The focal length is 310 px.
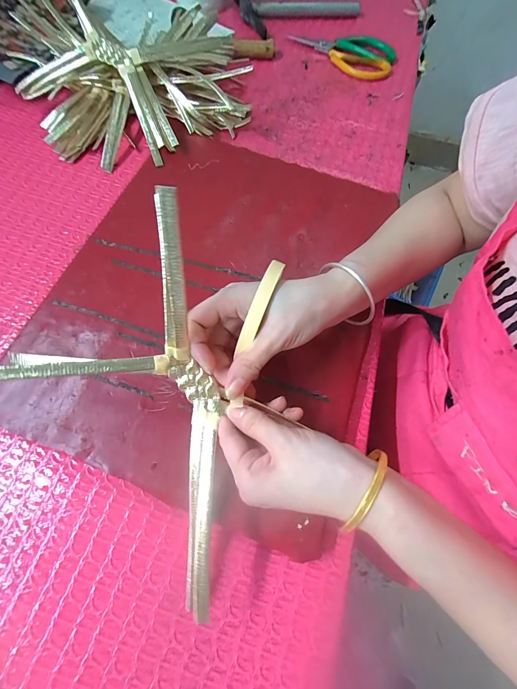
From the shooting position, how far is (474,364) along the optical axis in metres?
0.209

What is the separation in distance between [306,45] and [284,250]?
440 mm

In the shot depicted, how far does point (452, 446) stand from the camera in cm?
25.8

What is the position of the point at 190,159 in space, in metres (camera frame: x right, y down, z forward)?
(-0.084, -0.228, 0.383)

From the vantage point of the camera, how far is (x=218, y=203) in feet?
1.181

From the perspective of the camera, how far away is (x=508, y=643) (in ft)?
0.546

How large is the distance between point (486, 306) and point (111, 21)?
2.476 feet

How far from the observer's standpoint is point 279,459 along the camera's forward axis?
18.5 cm

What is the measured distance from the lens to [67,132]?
396 mm

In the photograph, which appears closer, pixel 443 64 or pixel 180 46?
pixel 180 46

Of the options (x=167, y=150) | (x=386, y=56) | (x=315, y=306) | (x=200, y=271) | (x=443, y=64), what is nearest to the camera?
(x=315, y=306)

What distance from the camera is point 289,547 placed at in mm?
241

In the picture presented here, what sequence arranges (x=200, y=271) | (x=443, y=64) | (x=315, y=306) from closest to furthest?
(x=315, y=306) → (x=200, y=271) → (x=443, y=64)

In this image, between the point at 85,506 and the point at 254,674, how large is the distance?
0.174 m

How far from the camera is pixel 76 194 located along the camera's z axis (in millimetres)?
383

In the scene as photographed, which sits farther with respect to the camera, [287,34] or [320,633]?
[287,34]

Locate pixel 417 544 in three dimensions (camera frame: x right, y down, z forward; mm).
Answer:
(85, 107, 167)

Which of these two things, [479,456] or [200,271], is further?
[200,271]

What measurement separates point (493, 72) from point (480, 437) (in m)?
1.677

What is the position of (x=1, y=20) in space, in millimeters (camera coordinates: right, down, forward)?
(-370, -467, 449)

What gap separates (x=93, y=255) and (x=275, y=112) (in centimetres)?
34.6

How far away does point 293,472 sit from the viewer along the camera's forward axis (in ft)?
0.584

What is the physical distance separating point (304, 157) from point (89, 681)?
1.829ft
